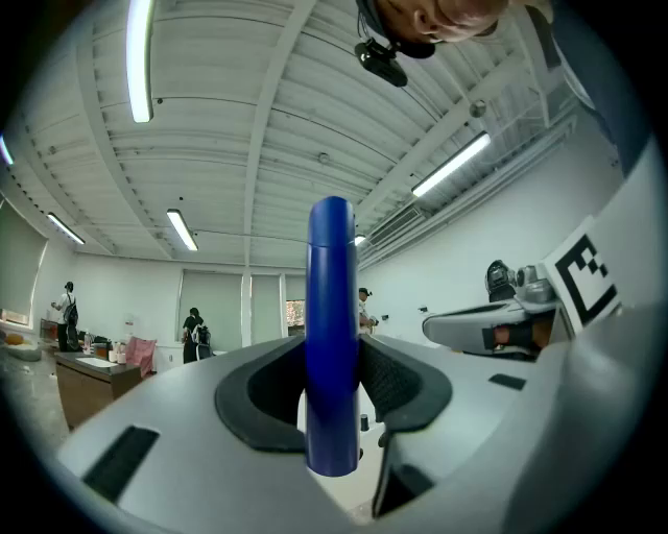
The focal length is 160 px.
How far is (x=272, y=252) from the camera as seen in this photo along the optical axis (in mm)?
3593

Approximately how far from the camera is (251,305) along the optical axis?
3.524 m

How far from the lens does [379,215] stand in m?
2.738

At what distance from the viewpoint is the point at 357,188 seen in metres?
2.076

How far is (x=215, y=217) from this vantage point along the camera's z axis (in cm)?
212.2

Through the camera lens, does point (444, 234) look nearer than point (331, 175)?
No

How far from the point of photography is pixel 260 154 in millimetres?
1409

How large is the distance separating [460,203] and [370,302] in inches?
126.19

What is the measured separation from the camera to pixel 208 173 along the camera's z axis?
1.407m

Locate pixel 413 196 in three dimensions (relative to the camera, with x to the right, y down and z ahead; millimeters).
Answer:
(1261, -1033, 2150)

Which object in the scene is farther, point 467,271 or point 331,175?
point 467,271

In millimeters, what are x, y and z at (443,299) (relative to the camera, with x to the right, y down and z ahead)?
(2111, 689, 2583)

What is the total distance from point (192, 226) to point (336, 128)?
2.705 meters

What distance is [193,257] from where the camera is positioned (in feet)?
9.539

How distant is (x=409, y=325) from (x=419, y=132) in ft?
11.334

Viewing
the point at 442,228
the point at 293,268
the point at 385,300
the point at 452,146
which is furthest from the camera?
the point at 293,268

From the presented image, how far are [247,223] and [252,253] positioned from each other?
1.451 m
